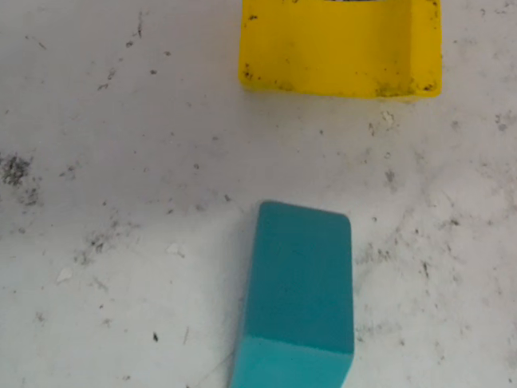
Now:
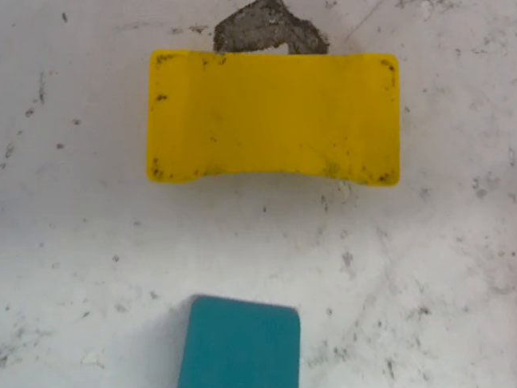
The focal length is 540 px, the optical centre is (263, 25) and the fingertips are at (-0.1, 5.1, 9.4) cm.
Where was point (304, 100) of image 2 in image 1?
[360, 35]
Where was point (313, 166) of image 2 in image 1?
[367, 89]
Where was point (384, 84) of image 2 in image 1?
[428, 15]
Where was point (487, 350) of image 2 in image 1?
[507, 257]
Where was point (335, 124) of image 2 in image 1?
[386, 51]
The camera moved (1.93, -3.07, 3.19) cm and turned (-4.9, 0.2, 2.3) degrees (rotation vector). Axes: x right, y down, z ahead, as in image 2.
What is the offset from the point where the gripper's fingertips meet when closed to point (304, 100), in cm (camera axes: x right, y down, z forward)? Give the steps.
Same point in image 1: (360, 35)
Lens distortion: small
Corrected for the turn = (360, 35) rotated by (4.9, -0.2, -2.3) degrees = (358, -15)
Parallax in y = -15 − 100 = -115 px
Pixels from centre = -15 − 25 = -40 px
Depth = (focal length × move down − pixels from centre × move ahead) ÷ parallax = (540 × (-3.07) − (-40) × 3.19) ÷ (-115) = (-1657.8 − (-127.6)) ÷ (-115) = -1530.2 ÷ (-115) = 13.3 cm
Right of the camera = (x − centre x) × depth ÷ focal length = (304 − 263) × 13.3 ÷ 540 = 1.0 cm
Down from the camera = (y − centre y) × depth ÷ focal length = (100 − 25) × 13.3 ÷ 540 = 1.8 cm
From the fingertips = (right, down, depth) − fingertips = (1.0, 1.8, 13.3) − (-0.1, 5.1, 9.4) = (1.1, -3.3, 3.9) cm
Is that point where the fingertips would close? no
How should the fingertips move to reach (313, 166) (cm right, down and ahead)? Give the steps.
Same point in image 1: (367, 89)
Lens distortion: small
Corrected for the turn = (367, 89) rotated by (4.9, -0.2, -2.3) degrees = (366, 38)
Parallax in y = 38 − 166 = -128 px
Pixels from centre = 38 − 25 = 13 px
Depth = (focal length × move down − pixels from centre × move ahead) ÷ parallax = (540 × (-3.07) − 13 × 3.19) ÷ (-128) = (-1657.8 − 41.47) ÷ (-128) = -1699.27 ÷ (-128) = 13.3 cm
Right of the camera ≈ 1.2 cm
Down from the camera ≈ 3.3 cm
From the fingertips = (right, down, depth) − fingertips = (1.2, 3.3, 13.3) − (-0.1, 5.1, 9.4) = (1.3, -1.8, 3.9) cm
Is that point where the fingertips would close? no
